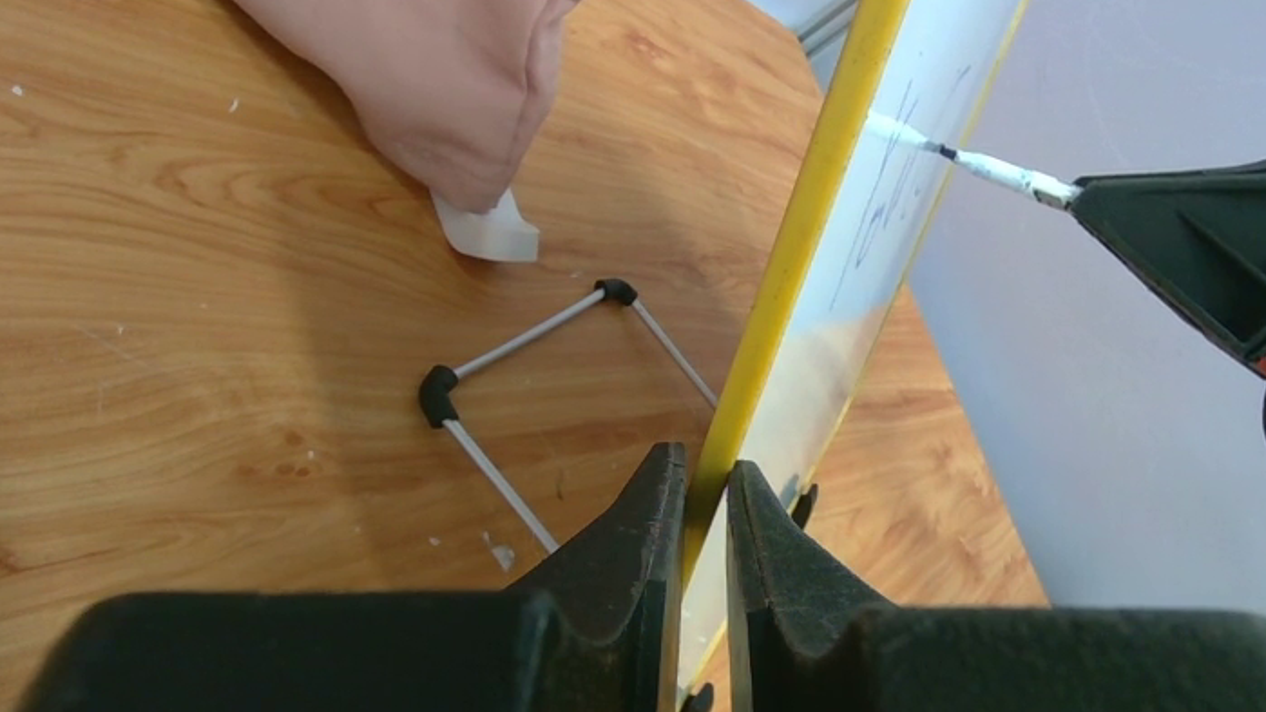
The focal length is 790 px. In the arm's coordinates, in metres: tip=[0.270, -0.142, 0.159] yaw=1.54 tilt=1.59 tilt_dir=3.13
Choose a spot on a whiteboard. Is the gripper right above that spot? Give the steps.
Whiteboard: pixel (832, 236)
Where the gripper would land: (705, 469)
Offset right in the image ≈ -0.019 m (as if seen from straight overhead; perspective puts the point's pixel right of the landing spot)
Offset up in the image ≈ 0.013 m
Image right, in the arm's axes = (cos(yaw), sin(yaw)) = (cos(1.54), sin(1.54)) = (0.031, 1.000)
Image up, in the arm's axes = (-sin(yaw), cos(yaw)) = (-1.000, 0.031)
Move = offset right × image right + offset up × image up = -0.019 × (0.031, 1.000) + 0.013 × (-1.000, 0.031) = (-0.014, -0.019) m
Goal = tip + move = (0.270, -0.142) + (-0.014, -0.019) = (0.256, -0.161) m
Length of the move = √((-0.014)² + (-0.019)²) = 0.024 m
Lined up (within 0.02 m)? 0.024 ≥ 0.02, so no
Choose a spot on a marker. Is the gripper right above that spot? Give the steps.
Marker: pixel (1055, 192)
Where the gripper would land: (705, 469)
Offset right in the image ≈ 0.116 m
Offset up in the image ≈ 0.154 m
Image right, in the arm's axes = (cos(yaw), sin(yaw)) = (cos(1.54), sin(1.54)) = (0.031, 1.000)
Image up, in the arm's axes = (-sin(yaw), cos(yaw)) = (-1.000, 0.031)
Move = offset right × image right + offset up × image up = 0.116 × (0.031, 1.000) + 0.154 × (-1.000, 0.031) = (-0.150, 0.121) m
Goal = tip + move = (0.270, -0.142) + (-0.150, 0.121) = (0.120, -0.021) m
Length of the move = √((-0.150)² + 0.121²) = 0.193 m
Lined up (within 0.02 m)? 0.193 ≥ 0.02, so no
